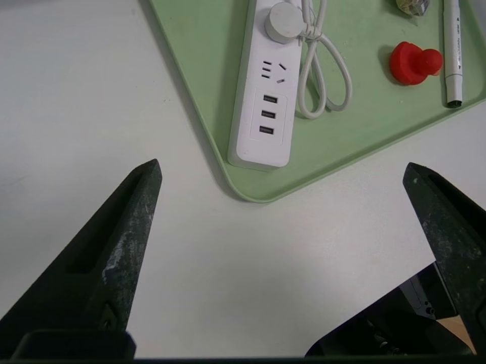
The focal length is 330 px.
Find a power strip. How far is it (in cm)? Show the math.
Location: (269, 74)
Edge pixels: (238, 80), (297, 87)
Apparent span = √((297 − 238)² + (87 − 80)²) = 59 px
Physical span ≈ 5.2 cm
Distance = focal length × physical span / apparent span = 330 × 5.2 / 59 = 29.1 cm
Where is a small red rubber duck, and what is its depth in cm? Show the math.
Location: (414, 63)
Edge pixels: (389, 59), (439, 72)
Apparent span = √((439 − 389)² + (72 − 59)²) = 52 px
Physical span ≈ 5.2 cm
Distance = focal length × physical span / apparent span = 330 × 5.2 / 52 = 33.0 cm
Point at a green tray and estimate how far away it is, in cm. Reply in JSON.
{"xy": [394, 109], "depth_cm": 36.2}
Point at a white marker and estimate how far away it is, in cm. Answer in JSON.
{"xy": [451, 71], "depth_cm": 38.3}
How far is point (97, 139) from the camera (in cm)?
26.5
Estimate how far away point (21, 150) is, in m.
0.247
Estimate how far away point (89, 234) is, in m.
0.084
